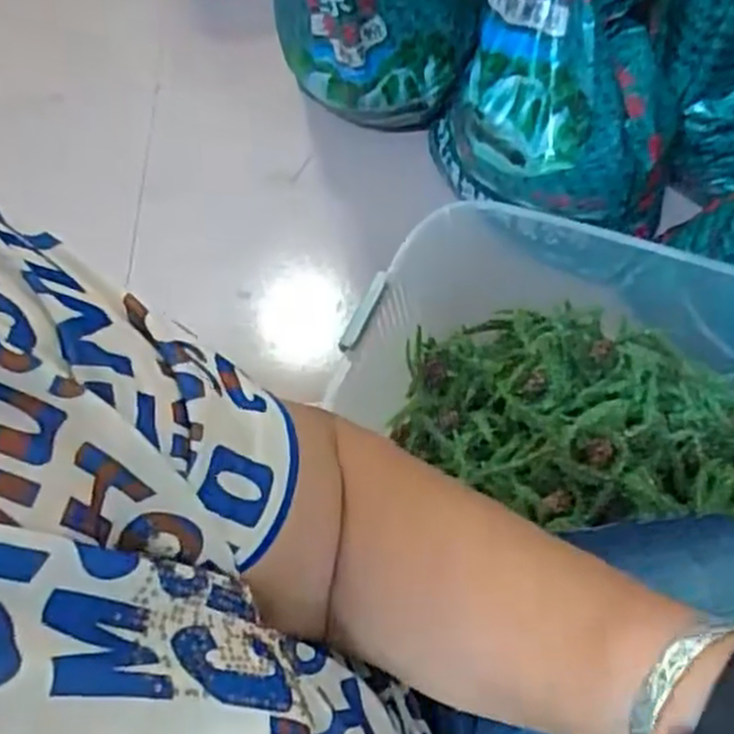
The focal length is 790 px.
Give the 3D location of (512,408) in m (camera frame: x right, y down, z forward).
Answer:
(0.153, 0.041, 0.809)

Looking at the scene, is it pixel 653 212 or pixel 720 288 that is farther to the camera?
pixel 653 212

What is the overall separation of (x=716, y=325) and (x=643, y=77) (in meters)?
0.299

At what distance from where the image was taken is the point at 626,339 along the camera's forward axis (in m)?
0.834

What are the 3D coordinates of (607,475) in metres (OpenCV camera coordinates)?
(0.220, 0.097, 0.706)

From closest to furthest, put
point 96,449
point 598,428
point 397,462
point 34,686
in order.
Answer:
point 34,686 → point 96,449 → point 397,462 → point 598,428

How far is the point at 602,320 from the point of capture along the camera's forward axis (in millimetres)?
836

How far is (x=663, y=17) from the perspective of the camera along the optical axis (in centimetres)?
89.6

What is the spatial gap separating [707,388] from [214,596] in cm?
71.7

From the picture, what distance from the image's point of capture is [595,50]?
2.645 feet

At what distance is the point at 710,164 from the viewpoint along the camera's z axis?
957mm

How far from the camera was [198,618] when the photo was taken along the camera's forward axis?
251 millimetres

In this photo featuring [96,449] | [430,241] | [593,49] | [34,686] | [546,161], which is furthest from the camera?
[430,241]

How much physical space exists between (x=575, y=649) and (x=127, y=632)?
0.141 metres

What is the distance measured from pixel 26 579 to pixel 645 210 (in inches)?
34.11

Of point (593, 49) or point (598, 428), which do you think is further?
point (593, 49)

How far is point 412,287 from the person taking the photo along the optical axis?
115.3 cm

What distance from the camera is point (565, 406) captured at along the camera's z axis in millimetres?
790

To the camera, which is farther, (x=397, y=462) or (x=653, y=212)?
(x=653, y=212)

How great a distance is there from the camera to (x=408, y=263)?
3.710 ft

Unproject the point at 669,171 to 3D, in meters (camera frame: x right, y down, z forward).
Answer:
(0.396, -0.256, 0.986)

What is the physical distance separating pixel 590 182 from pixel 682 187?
7.76 inches

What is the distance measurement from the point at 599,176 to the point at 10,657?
2.698ft
